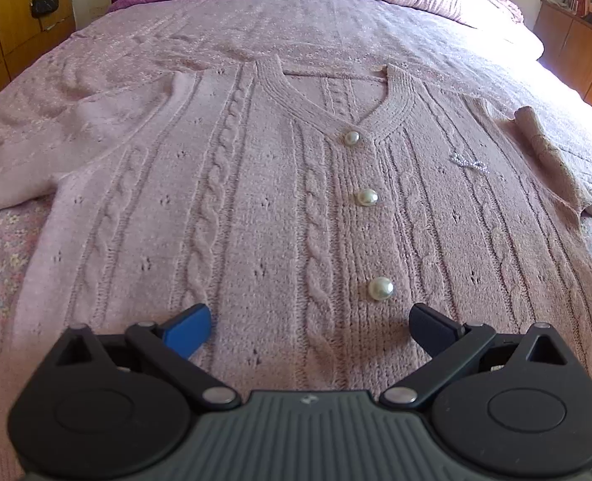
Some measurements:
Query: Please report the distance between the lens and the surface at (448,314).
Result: 16.2 centimetres
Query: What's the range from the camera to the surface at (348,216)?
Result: 19.6 centimetres
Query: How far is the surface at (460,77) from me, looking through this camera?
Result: 41.1 centimetres
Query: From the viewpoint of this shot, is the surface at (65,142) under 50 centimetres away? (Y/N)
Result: Y
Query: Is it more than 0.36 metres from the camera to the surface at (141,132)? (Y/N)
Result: N
